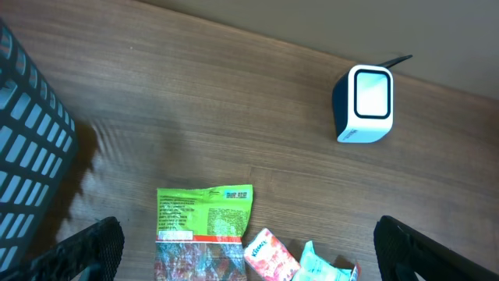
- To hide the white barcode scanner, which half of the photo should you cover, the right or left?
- Right
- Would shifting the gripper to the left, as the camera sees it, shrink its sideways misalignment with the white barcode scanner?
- No
